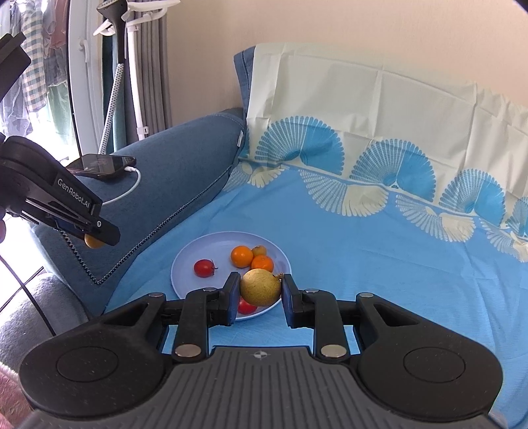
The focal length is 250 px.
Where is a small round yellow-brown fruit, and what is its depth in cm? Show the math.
Pixel: (259, 285)
Endpoints: (260, 268), (260, 306)
Apparent span = 306 - 268 = 38 px
Real span ≈ 2.0 cm
Distance from the camera = focal length × real span / apparent span = 250 × 2.0 / 38 = 13.2 cm
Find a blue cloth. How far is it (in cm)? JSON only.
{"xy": [470, 288], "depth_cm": 35.6}
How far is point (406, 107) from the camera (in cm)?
54.7
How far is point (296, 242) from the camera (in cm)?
48.1
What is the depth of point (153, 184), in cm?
41.7
